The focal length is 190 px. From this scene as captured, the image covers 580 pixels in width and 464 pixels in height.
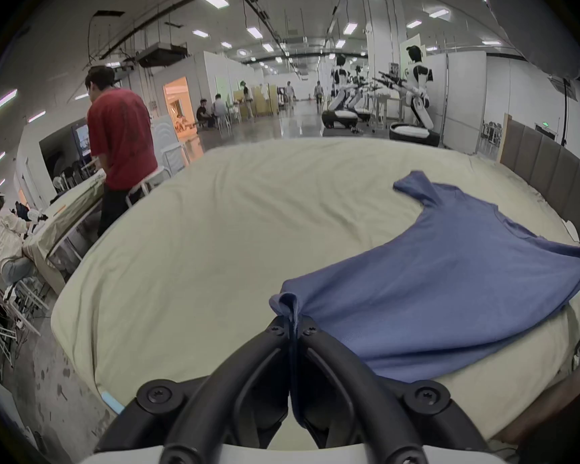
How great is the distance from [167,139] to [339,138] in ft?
7.606

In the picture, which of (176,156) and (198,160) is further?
(176,156)

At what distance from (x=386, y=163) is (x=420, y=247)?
16.88 inches

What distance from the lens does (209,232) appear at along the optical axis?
0.363m

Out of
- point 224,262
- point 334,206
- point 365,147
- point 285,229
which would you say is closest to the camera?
point 224,262

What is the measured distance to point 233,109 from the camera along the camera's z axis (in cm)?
591.3

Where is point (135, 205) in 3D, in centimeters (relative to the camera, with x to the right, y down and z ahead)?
(-57.4, -10.1, 55.9)

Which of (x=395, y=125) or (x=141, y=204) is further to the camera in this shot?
(x=395, y=125)

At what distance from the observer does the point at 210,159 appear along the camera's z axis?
0.828m

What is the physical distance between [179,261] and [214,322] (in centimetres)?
15.0

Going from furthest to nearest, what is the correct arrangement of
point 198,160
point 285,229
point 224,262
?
point 198,160 > point 285,229 > point 224,262

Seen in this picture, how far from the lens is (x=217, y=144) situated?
12.275ft

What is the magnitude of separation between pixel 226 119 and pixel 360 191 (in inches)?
261.52

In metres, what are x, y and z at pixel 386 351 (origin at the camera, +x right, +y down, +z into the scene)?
(0.098, 0.121, 0.152)

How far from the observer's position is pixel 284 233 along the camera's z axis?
0.334 metres

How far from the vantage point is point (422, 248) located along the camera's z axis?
10.04 inches

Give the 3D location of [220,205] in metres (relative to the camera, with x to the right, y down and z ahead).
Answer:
(-0.169, -0.066, 0.446)

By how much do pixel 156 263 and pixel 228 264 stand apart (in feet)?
0.518

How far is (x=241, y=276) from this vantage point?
266mm

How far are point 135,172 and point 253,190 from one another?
35.94 inches

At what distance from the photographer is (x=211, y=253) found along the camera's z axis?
0.313 meters

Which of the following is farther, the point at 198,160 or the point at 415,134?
the point at 415,134

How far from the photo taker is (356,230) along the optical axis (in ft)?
1.044
